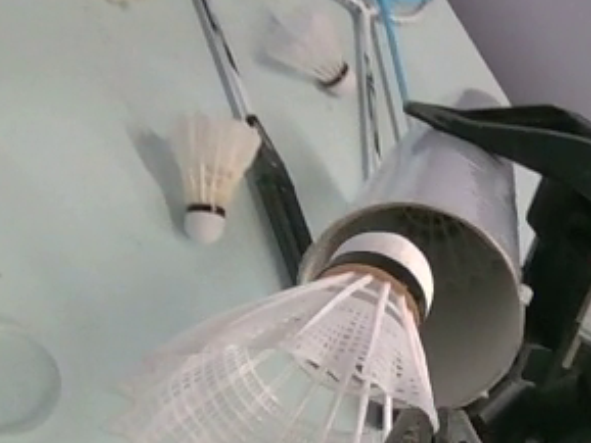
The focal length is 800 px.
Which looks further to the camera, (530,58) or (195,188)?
(530,58)

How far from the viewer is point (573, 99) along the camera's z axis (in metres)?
0.898

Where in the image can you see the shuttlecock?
(283, 409)

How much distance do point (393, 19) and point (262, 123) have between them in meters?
0.228

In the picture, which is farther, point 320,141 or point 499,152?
point 320,141

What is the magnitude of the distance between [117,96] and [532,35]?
0.515 meters

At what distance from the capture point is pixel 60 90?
58.7 centimetres

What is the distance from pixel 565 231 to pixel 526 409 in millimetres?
349

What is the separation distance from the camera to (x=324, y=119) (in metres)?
0.712

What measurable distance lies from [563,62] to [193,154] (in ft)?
1.672

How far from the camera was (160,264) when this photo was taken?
56.3cm

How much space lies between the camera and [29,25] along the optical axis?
1.966 feet

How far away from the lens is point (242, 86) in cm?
67.2

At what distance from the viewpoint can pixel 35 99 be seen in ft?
1.880

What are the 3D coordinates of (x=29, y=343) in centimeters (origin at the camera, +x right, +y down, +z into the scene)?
(-15.3, 7.3, 49.3)

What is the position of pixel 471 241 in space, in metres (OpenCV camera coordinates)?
(0.050, 0.006, 0.225)

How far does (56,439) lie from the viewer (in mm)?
474

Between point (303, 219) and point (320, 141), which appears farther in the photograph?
point (320, 141)
